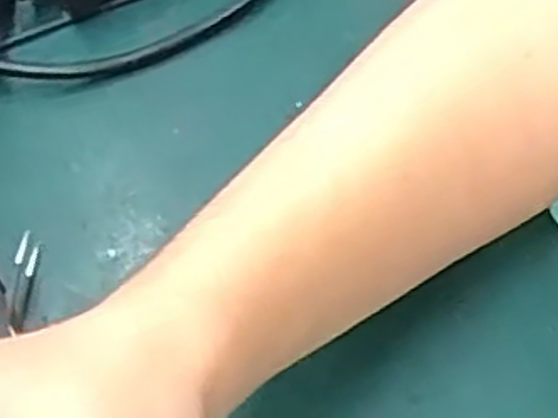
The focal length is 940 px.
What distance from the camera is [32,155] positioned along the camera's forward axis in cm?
38.3

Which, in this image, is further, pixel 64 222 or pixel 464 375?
pixel 64 222

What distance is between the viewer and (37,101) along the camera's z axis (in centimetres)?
39.3

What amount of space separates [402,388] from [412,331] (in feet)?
0.064

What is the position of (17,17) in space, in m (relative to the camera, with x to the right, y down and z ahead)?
(-0.113, -0.083, 0.414)

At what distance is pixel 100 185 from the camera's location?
373mm

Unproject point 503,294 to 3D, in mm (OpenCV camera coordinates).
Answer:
(79, 30, 328)

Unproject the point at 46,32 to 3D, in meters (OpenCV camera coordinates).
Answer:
(-0.100, -0.076, 0.412)

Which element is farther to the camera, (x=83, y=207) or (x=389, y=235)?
(x=83, y=207)

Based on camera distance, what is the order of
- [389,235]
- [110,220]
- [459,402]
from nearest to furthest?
[389,235], [459,402], [110,220]

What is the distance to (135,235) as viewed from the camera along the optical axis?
14.21 inches

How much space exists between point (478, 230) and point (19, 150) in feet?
0.612

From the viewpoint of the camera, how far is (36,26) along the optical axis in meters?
0.414

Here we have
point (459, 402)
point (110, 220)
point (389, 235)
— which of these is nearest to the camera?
point (389, 235)

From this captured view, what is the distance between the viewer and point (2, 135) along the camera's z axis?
385mm

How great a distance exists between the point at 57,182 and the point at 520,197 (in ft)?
0.587

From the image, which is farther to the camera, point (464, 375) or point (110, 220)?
point (110, 220)

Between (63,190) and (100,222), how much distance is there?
0.87 inches

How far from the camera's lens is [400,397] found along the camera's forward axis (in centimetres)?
31.8

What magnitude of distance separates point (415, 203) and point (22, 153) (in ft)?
0.572

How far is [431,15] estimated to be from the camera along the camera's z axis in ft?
1.060

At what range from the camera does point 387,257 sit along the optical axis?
0.286m

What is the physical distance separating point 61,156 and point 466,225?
0.168 m
